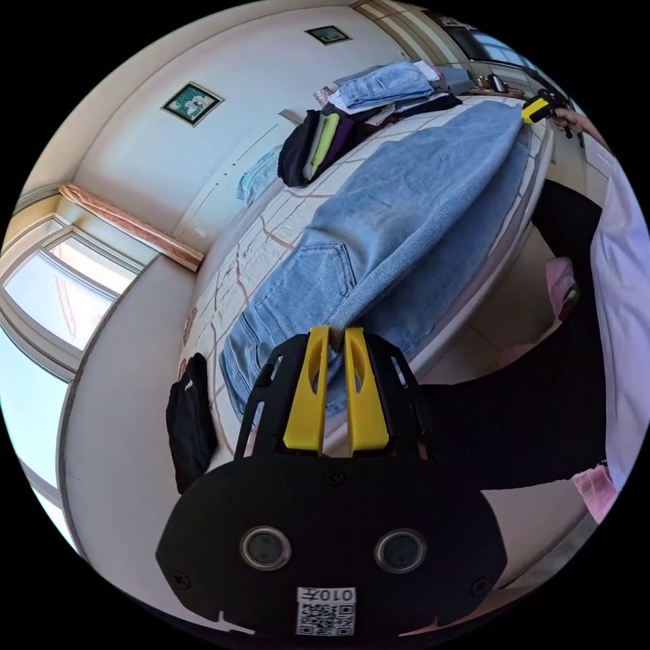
- distant one of the spot at (237, 292), the spot at (219, 459): The spot at (237, 292).
- distant one of the spot at (179, 213), the spot at (223, 315): The spot at (179, 213).
- distant one of the spot at (266, 246), the spot at (206, 324): The spot at (206, 324).
- measured distance the spot at (223, 315) to the spot at (219, 459): 49.7 centimeters.
- the spot at (309, 201) depth: 59.3 centimeters.
- straight-line distance the spot at (179, 213) to the spot at (266, 246): 231.6 centimeters.
- est. distance the spot at (206, 324) to the spot at (237, 292): 29.2 centimeters.
